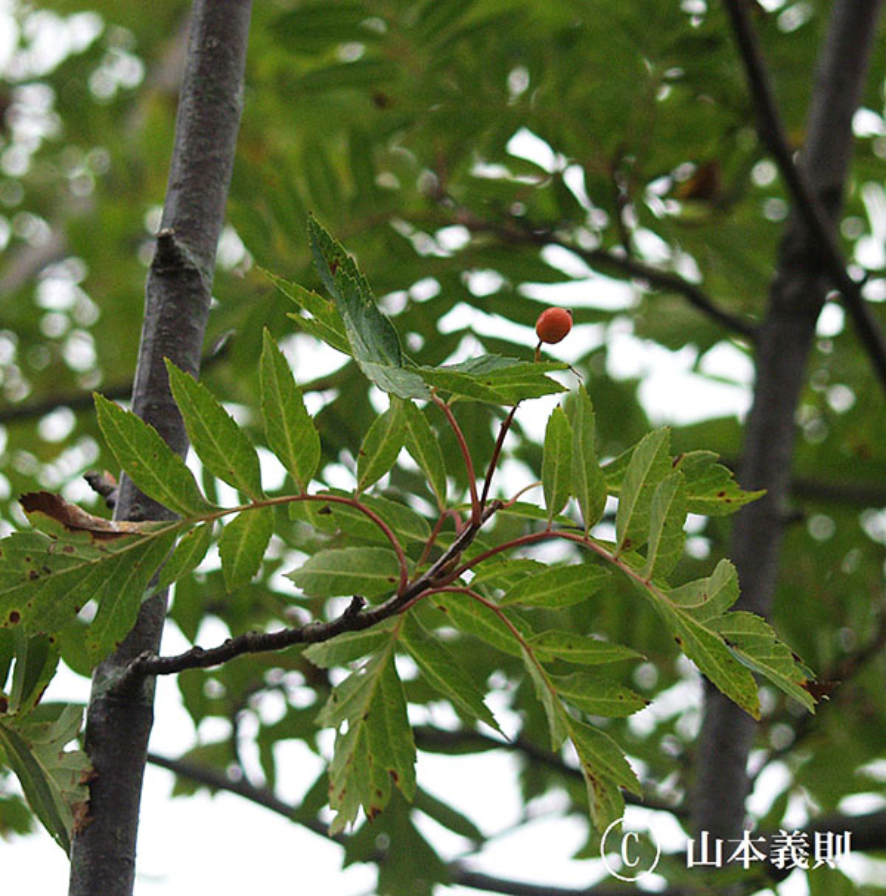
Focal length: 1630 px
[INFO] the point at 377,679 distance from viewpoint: 40.4 centimetres
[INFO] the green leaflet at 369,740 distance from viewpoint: 40.6 centimetres
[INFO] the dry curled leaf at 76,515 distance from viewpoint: 36.9 centimetres
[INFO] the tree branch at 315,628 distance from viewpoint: 38.2 centimetres
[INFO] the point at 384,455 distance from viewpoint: 38.8 centimetres
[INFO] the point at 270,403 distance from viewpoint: 37.4 centimetres
